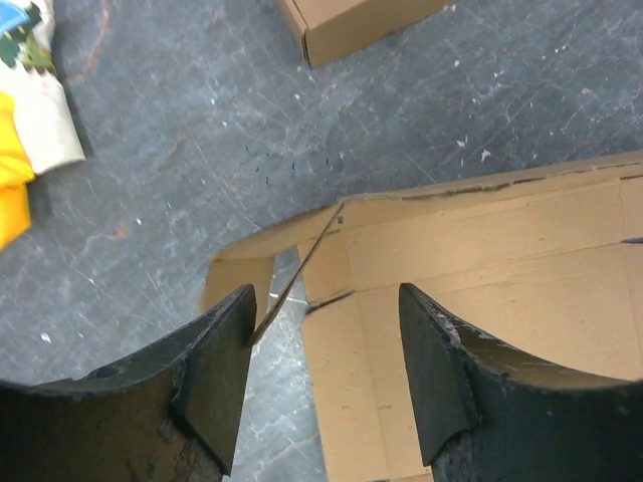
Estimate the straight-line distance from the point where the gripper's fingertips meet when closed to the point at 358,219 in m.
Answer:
0.215

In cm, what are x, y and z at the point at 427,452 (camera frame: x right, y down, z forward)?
(2.7, 5.7, 10.4)

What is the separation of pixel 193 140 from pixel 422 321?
0.325 m

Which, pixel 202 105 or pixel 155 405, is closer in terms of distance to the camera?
pixel 155 405

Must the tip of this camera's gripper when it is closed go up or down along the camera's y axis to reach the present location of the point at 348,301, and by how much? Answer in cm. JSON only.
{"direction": "down", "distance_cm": 3.8}

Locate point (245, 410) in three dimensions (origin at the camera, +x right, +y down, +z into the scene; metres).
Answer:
(-0.077, 0.160, 0.367)

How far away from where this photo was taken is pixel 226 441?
10.5 cm

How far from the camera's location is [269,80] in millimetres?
367

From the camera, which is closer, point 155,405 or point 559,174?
point 155,405

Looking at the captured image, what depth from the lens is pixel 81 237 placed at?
14.61 inches

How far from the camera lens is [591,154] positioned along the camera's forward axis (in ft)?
1.183

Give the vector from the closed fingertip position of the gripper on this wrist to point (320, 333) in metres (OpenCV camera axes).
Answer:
(-0.004, 0.068, 0.216)

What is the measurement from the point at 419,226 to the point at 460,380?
29.3 centimetres

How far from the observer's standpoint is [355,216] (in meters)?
0.355

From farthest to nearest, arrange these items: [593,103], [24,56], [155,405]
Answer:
[593,103]
[24,56]
[155,405]

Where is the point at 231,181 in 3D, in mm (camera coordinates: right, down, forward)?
(-90, -55, 368)

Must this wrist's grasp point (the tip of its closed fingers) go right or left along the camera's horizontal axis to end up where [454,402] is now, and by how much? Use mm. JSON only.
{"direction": "right", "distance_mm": 29}

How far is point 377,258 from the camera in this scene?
363mm

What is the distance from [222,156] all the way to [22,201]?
6.98 inches

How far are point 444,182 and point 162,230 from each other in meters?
0.268

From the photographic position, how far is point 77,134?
37.1cm

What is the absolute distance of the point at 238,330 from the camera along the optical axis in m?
0.120

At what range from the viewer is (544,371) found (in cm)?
6.8

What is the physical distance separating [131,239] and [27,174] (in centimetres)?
9.6

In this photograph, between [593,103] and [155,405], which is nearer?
[155,405]

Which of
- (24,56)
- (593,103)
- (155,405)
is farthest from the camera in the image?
(593,103)

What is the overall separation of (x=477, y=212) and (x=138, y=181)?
0.319 m
